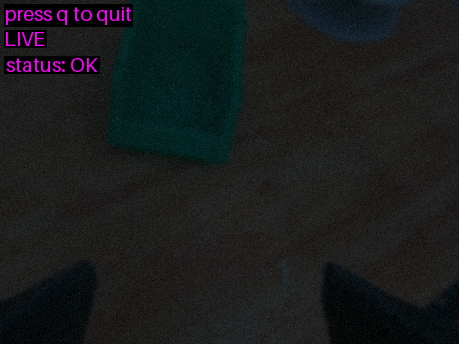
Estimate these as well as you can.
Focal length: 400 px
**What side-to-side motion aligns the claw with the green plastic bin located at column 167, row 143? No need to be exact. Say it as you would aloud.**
left four centimetres

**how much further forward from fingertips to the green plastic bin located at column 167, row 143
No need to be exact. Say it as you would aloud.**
twenty-three centimetres

